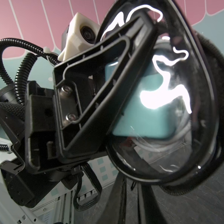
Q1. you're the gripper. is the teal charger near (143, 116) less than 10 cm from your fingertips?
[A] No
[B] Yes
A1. [B] Yes

